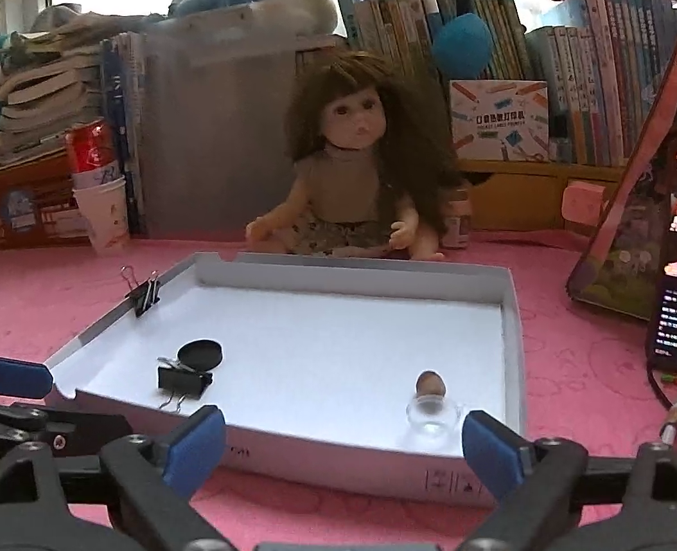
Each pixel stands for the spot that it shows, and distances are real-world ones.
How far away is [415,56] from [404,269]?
1.023ft

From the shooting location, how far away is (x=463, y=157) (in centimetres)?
54.2

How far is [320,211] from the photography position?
531 mm

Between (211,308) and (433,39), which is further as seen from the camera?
(433,39)

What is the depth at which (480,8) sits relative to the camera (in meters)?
0.51

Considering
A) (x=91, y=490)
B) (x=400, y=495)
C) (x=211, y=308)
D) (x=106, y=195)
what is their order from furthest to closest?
(x=106, y=195) → (x=211, y=308) → (x=400, y=495) → (x=91, y=490)

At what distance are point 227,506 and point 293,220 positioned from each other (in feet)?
1.20

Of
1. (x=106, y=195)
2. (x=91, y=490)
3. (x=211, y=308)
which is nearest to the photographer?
(x=91, y=490)

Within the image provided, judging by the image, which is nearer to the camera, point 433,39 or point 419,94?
point 419,94

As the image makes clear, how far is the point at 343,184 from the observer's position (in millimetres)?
503

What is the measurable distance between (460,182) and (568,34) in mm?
231

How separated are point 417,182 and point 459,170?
6.9cm

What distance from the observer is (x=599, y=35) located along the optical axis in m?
0.46

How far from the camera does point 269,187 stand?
60.1cm

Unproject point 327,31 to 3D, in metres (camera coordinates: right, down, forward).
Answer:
(-0.016, -0.319, 0.572)

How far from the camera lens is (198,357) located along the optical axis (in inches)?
13.10

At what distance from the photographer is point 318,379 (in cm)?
31.7

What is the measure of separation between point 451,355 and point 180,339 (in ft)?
0.69

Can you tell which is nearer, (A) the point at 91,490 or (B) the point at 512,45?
(A) the point at 91,490

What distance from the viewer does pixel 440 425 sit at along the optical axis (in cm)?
26.6

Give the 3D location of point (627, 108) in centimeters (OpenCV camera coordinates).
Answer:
(35.7, -21.3, 49.3)

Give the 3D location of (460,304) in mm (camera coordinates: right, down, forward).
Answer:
(103, 24, 398)

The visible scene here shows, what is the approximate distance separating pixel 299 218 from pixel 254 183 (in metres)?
0.10
